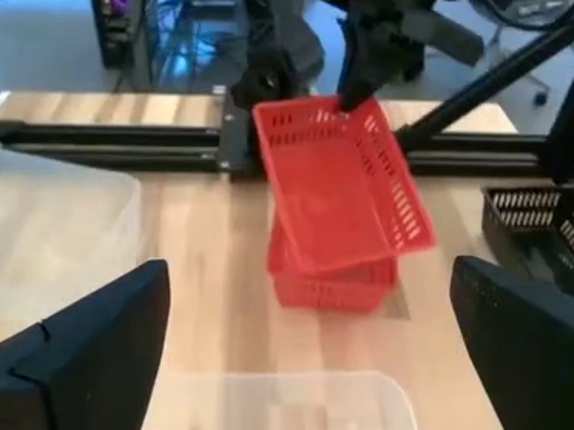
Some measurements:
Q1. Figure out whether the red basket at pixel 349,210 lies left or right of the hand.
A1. right

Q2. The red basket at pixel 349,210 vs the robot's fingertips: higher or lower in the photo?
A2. higher

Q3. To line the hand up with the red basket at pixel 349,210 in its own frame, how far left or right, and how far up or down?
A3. right by 0.072 m; down by 0.127 m

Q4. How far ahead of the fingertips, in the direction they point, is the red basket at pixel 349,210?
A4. about 0.361 m

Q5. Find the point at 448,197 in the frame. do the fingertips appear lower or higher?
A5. lower

